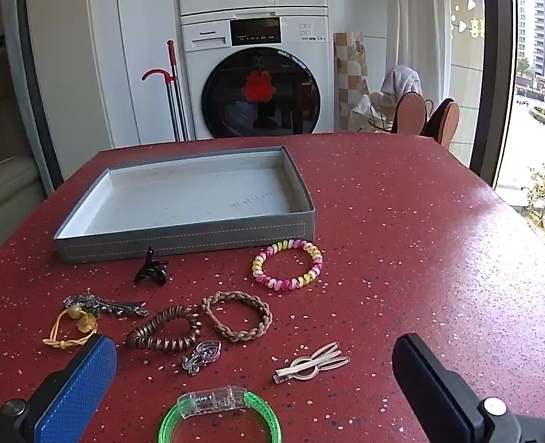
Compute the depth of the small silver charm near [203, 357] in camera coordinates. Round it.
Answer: The camera is 22 cm from the small silver charm near [203, 357].
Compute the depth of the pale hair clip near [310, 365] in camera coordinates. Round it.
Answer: The camera is 22 cm from the pale hair clip near [310, 365].
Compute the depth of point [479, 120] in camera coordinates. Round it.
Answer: The camera is 96 cm from point [479, 120].
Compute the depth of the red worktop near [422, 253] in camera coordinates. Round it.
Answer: The camera is 33 cm from the red worktop near [422, 253].
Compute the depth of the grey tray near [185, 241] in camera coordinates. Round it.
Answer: The camera is 33 cm from the grey tray near [185, 241].
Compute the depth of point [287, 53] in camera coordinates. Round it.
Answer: The camera is 122 cm from point [287, 53].
